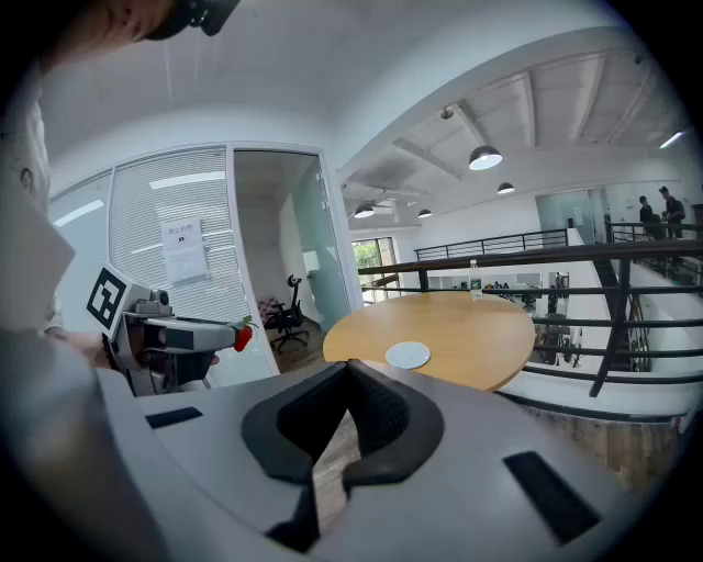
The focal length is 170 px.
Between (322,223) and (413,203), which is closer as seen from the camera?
(322,223)

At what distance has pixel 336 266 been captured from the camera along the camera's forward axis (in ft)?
5.665

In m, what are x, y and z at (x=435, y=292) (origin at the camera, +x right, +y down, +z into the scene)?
(0.632, 0.108, 1.169)

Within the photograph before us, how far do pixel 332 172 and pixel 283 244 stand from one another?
8.148 feet

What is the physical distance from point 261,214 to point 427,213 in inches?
198.15

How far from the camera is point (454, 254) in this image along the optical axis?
18.482 feet

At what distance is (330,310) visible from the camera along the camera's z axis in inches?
82.59

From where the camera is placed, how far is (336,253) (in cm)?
166.9

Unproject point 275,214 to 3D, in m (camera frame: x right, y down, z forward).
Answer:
(-1.825, -1.523, 3.623)

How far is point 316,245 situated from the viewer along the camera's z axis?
1994 mm

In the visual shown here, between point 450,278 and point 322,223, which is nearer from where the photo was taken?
point 322,223

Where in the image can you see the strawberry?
(242,338)

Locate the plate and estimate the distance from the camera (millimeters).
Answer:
(409, 355), 524 millimeters

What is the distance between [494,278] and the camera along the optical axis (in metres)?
4.409

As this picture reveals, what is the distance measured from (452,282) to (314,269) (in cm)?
559.9

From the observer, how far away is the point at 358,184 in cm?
427.6

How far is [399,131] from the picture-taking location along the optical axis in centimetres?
111.8

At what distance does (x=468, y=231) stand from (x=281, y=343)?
20.930 feet

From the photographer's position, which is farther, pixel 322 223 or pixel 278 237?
pixel 278 237
